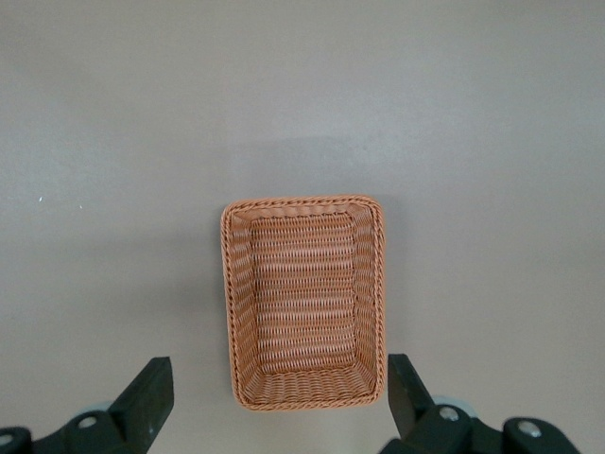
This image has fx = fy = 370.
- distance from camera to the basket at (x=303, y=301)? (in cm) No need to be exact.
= 62
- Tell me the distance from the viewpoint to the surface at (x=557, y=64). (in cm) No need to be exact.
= 58
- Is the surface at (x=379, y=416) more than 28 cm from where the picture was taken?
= yes
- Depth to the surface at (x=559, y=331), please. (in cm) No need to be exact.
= 64
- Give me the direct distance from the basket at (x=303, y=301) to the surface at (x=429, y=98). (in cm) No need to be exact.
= 39
